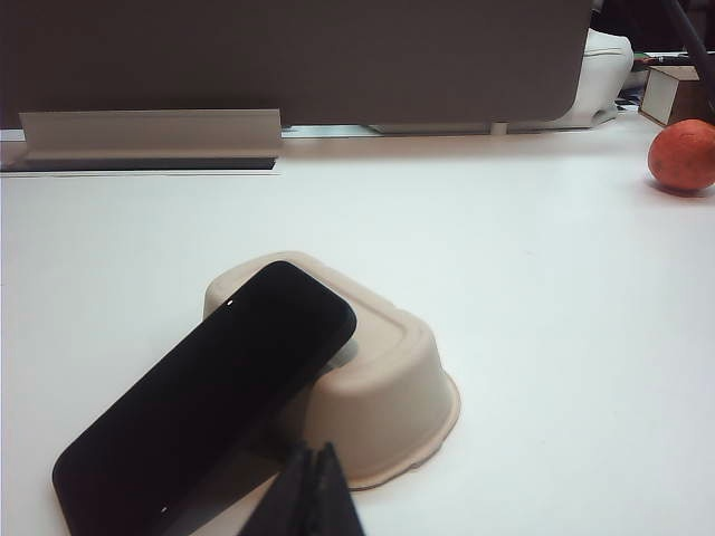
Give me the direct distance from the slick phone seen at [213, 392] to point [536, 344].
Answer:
21.8 centimeters.
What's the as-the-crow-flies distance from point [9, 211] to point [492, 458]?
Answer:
55.8 centimeters.
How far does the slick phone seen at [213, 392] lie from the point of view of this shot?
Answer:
25.0 centimeters.
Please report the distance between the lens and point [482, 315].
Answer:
38.1 centimeters.
